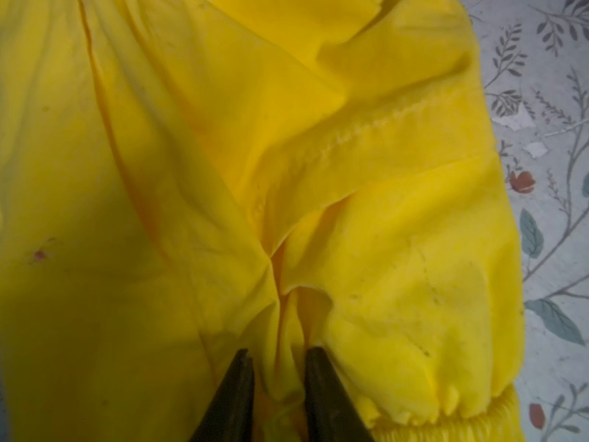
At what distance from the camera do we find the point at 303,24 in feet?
0.38

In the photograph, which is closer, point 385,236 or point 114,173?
point 385,236

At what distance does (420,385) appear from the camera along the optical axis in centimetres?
8.7

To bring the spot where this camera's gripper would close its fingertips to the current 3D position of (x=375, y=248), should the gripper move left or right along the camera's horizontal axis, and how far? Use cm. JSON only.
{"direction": "right", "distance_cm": 3.5}

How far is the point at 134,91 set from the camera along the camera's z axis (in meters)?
0.12

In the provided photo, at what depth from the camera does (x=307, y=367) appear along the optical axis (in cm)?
8.4

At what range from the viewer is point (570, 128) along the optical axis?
14.2 cm

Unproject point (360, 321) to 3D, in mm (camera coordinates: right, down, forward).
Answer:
(22, 32, 86)

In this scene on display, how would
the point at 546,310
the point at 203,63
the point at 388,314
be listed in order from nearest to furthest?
1. the point at 388,314
2. the point at 203,63
3. the point at 546,310

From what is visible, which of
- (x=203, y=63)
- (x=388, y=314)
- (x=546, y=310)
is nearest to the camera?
(x=388, y=314)

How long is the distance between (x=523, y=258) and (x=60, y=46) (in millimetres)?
264

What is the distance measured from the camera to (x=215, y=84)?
4.36 inches

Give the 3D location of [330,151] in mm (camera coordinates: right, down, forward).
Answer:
(13, -24, 94)

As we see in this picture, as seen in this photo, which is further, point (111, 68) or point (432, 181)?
point (111, 68)

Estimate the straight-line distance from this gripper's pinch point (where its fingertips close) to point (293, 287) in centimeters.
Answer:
2.7

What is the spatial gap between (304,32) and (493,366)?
0.492 feet

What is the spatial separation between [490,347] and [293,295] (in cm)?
7.3

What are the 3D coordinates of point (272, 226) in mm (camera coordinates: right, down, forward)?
(-9, 2, 103)

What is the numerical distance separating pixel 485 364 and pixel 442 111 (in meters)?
0.09

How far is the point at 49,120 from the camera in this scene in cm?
11.7

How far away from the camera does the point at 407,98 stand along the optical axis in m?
0.09

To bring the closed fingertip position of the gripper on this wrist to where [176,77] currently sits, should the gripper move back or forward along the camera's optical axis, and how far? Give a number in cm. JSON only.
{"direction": "forward", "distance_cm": 2.0}

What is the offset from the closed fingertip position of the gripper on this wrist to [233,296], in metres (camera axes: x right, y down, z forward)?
(-0.019, -0.020, 0.010)

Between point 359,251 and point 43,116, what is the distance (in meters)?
0.17

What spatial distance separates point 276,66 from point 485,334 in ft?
0.42

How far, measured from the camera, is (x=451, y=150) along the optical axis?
0.09m
